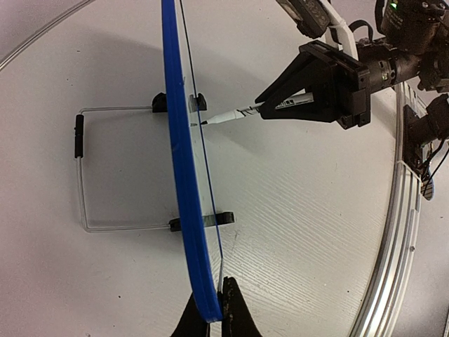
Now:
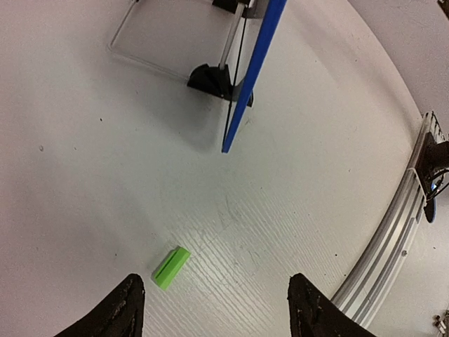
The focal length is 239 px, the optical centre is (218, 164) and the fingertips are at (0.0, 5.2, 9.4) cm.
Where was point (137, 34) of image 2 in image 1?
[102, 198]
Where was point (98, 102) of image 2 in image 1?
[109, 286]
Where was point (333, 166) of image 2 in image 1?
[325, 222]
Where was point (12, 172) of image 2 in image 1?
out of view
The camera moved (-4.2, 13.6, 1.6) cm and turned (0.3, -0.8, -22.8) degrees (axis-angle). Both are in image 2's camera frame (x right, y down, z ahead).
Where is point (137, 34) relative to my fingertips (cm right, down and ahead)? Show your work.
In image 1: (102, 198)
Lens distortion: too large to triangulate
Estimated depth: about 24.0 cm
Right of the camera: about -9.5 cm
Down from the camera: about -15.1 cm
Offset = (right, down, depth) - fingertips = (-9.5, -15.1, 24.0) - (0.0, 5.2, 9.4) = (-9.5, -20.3, 14.6) cm
Between the fingers? no
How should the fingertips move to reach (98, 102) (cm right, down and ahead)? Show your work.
In image 1: (109, 286)
Lens distortion: too large to triangulate
Estimated depth: about 20.8 cm
Right of the camera: about -11.7 cm
Down from the camera: about -6.0 cm
Offset = (right, down, depth) - fingertips = (-11.7, -6.0, 20.8) - (0.0, 5.2, 9.4) = (-11.7, -11.2, 11.4) cm
Between the fingers? no
